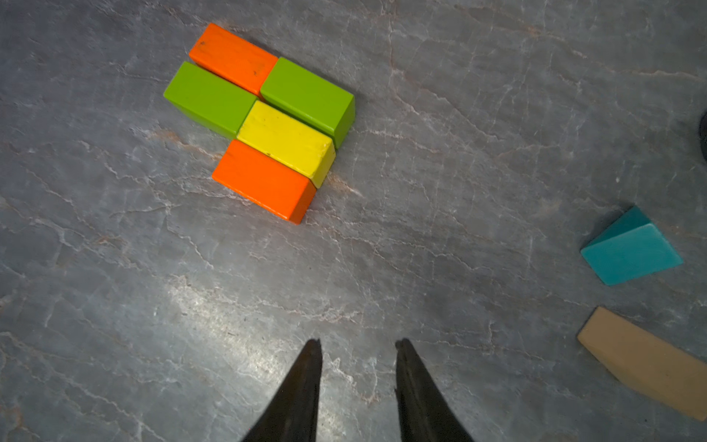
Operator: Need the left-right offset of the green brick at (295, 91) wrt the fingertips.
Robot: Left by 1.7 in
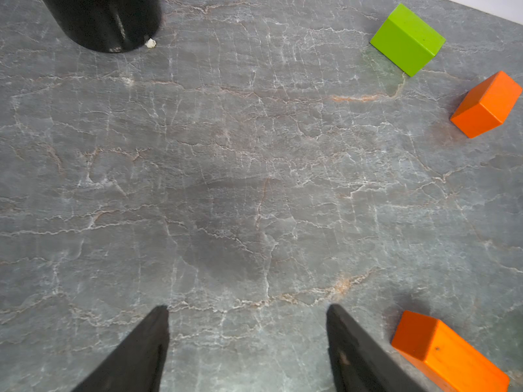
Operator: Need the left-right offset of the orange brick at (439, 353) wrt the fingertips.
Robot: Right by 5.1 in
